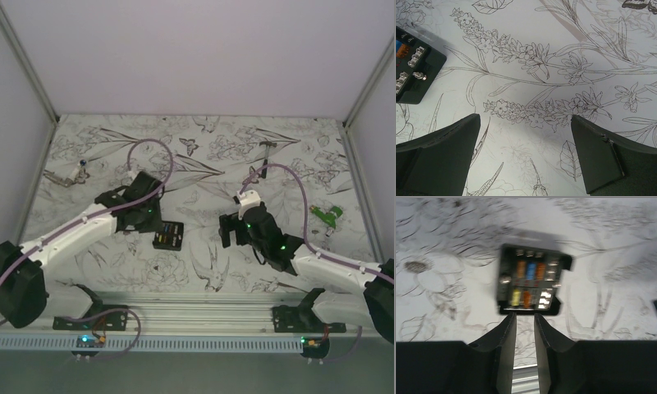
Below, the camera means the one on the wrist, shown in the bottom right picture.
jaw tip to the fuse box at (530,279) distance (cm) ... 6.3
